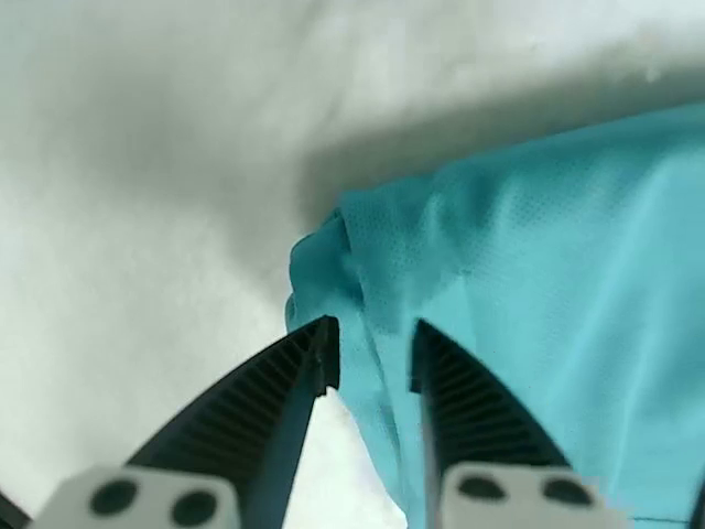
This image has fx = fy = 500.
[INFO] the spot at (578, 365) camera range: 0.155 m
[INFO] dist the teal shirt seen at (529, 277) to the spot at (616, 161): 0.036 m
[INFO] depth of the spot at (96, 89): 0.142 m
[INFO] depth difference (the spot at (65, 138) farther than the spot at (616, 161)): 0.025 m
